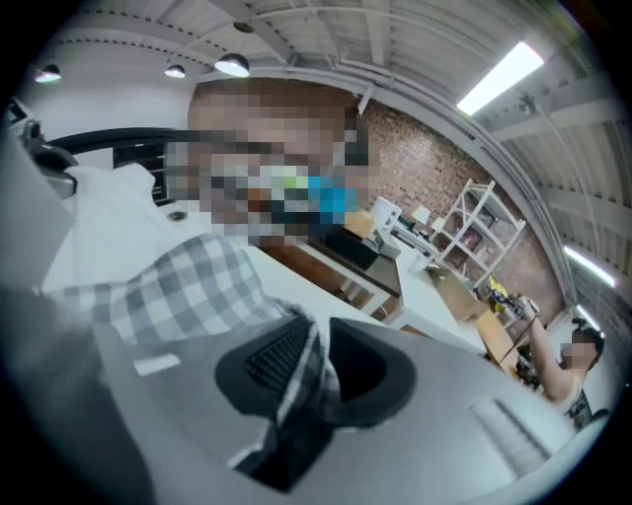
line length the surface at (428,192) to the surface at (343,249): 245.3 centimeters
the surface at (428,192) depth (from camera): 206.0 centimeters
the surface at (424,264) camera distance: 65.2 centimeters
